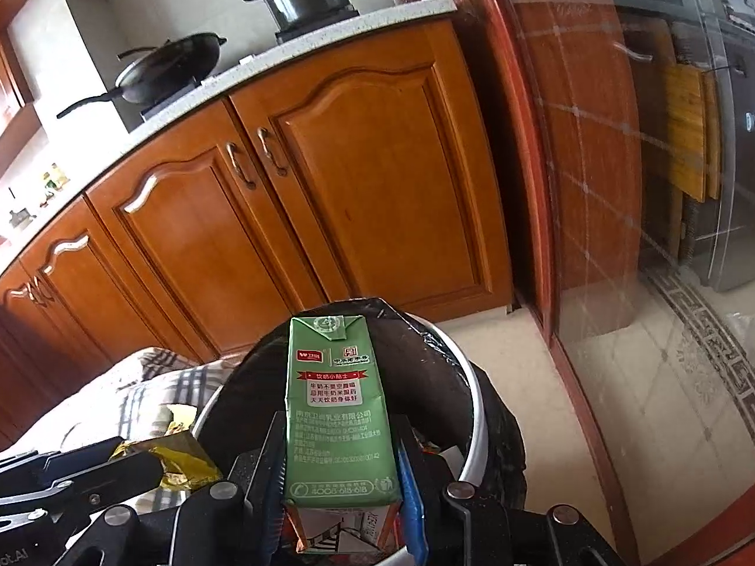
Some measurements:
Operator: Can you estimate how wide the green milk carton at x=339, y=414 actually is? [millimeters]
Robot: Around 31 millimeters.
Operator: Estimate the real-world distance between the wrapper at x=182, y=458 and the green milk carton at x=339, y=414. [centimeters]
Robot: Around 9.8 centimeters.
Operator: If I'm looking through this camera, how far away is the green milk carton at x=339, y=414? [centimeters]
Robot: Around 11.2 centimeters.
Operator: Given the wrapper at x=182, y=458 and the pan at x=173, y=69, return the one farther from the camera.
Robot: The pan.
